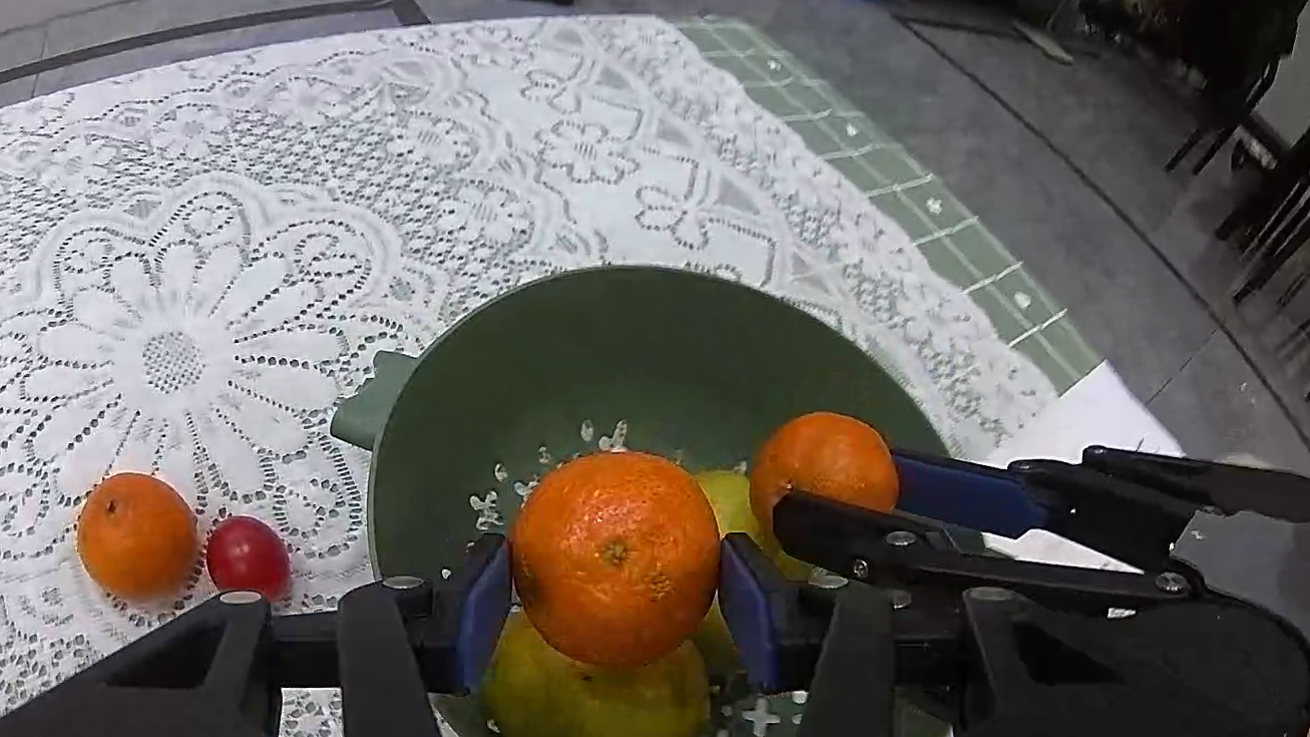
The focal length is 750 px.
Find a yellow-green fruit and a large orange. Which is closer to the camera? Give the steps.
Yellow-green fruit: pixel (554, 706), depth ≈ 18.7 cm
Large orange: pixel (615, 538), depth ≈ 14.2 cm
Compare the depths: 14.2 < 18.7
Closer to the camera: large orange
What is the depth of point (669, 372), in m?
0.30
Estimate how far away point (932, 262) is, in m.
0.49
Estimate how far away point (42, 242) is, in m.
0.30
